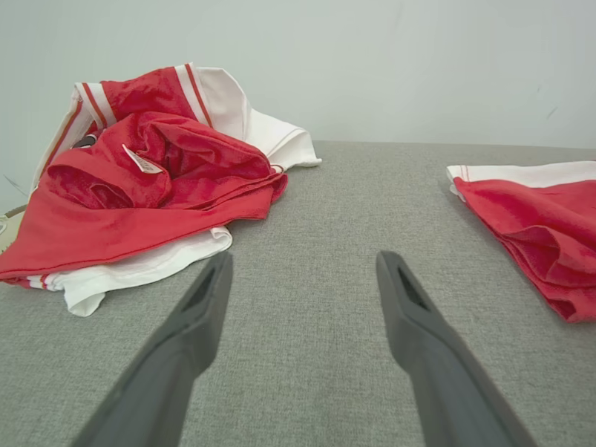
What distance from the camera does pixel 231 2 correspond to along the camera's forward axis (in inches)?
20.60

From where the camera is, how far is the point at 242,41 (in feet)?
1.796

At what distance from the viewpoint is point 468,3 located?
0.492 metres

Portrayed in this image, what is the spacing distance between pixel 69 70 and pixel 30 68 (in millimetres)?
72

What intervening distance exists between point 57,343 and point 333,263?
170 millimetres

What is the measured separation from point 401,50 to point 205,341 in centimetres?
55.6

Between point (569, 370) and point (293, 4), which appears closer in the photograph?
point (569, 370)

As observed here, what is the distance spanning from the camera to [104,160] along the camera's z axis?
0.862 ft

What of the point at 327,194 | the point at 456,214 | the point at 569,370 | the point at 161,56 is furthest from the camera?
the point at 161,56

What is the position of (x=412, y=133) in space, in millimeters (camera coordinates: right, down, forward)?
(184, -147, 592)

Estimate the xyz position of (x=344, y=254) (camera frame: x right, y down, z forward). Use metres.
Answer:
(0.030, 0.021, 0.245)

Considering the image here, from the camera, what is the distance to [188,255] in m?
0.246

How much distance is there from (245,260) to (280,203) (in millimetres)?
71

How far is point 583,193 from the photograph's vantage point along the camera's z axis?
262 millimetres

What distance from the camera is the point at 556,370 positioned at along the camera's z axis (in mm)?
176

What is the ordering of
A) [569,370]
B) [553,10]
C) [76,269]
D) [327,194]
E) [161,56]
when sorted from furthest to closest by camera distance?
[161,56] → [553,10] → [327,194] → [76,269] → [569,370]

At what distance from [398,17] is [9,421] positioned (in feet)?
1.930

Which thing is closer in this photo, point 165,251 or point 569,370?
point 569,370

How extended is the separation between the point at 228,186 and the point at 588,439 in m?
0.254

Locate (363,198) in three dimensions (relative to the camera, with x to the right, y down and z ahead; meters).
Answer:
(0.053, -0.021, 0.303)

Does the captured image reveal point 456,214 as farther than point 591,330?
Yes

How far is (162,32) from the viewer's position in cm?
55.2

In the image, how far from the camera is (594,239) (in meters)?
0.205
